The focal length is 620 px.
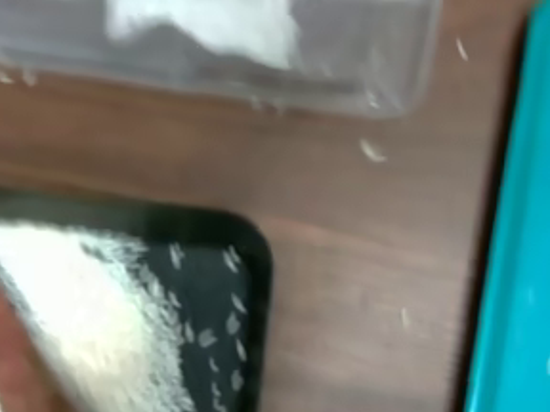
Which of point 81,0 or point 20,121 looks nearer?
point 81,0

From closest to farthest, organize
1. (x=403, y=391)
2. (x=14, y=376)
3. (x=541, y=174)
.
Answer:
1. (x=14, y=376)
2. (x=403, y=391)
3. (x=541, y=174)

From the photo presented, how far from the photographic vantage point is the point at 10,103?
0.988 feet

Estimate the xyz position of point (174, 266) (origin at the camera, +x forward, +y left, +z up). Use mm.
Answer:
(276, 43, -27)

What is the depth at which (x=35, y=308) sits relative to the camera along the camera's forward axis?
271 millimetres

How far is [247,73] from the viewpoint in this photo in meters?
0.29

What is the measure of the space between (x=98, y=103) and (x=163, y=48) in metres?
0.04

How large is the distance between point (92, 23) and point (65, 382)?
6.38 inches

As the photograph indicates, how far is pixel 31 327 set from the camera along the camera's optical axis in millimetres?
269

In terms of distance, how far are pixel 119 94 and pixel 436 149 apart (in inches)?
5.98

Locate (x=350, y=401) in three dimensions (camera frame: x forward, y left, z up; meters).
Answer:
(0.265, -0.033, -0.085)

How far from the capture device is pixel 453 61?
0.999ft

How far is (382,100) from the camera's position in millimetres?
296

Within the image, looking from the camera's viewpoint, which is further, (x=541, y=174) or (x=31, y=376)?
(x=541, y=174)

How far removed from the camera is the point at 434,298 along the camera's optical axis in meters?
0.28

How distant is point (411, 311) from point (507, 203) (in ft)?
0.22

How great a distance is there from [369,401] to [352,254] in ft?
0.21

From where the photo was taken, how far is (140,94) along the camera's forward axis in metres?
0.30

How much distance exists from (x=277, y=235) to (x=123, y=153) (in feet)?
0.27

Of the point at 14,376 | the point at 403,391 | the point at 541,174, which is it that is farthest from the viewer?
the point at 541,174

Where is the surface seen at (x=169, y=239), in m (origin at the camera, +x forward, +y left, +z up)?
(0.280, 0.046, -0.015)

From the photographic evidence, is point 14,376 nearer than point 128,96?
Yes

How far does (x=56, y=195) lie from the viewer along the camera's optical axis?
0.940 ft
